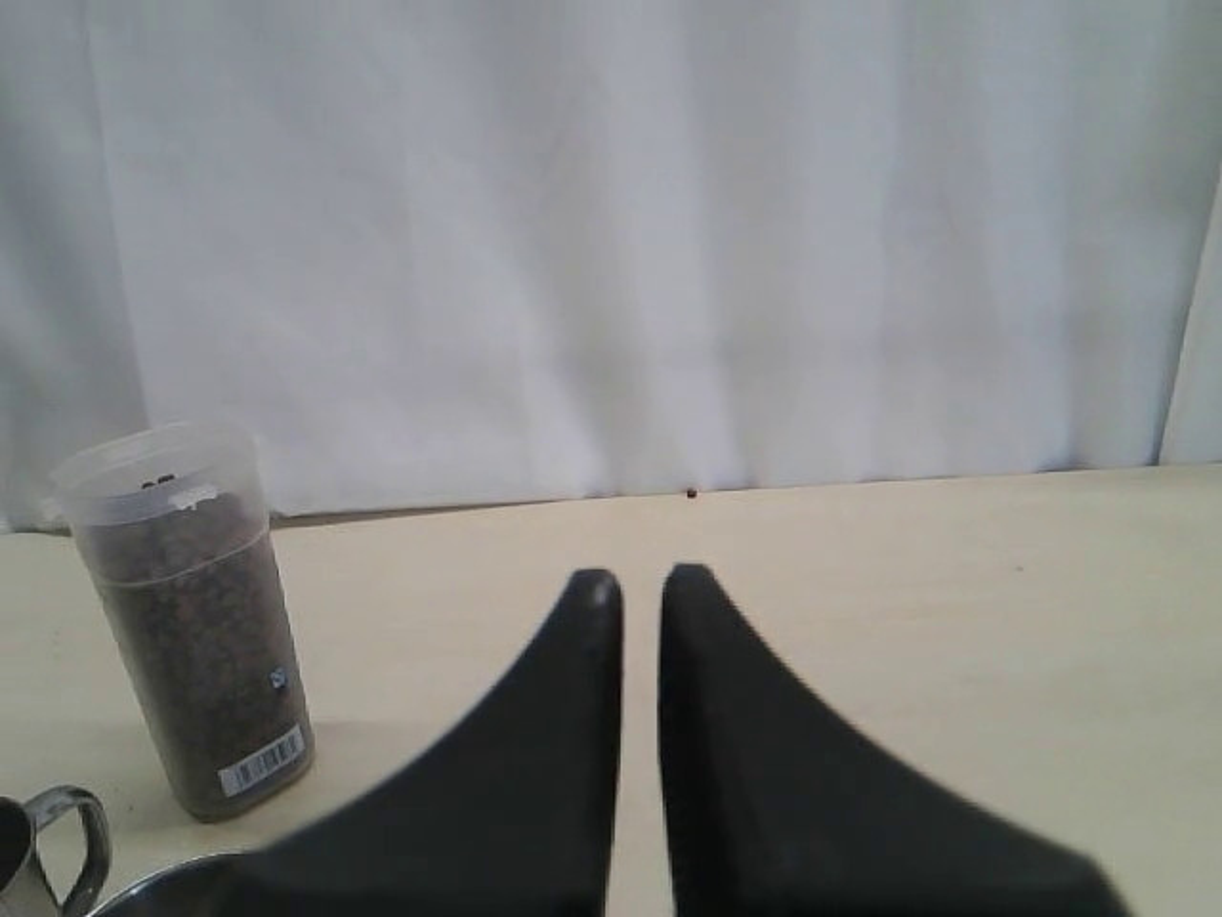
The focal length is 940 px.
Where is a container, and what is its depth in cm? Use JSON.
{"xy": [163, 507], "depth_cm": 38.5}
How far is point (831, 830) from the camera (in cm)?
6.0
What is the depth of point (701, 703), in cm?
8.4
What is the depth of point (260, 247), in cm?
66.4
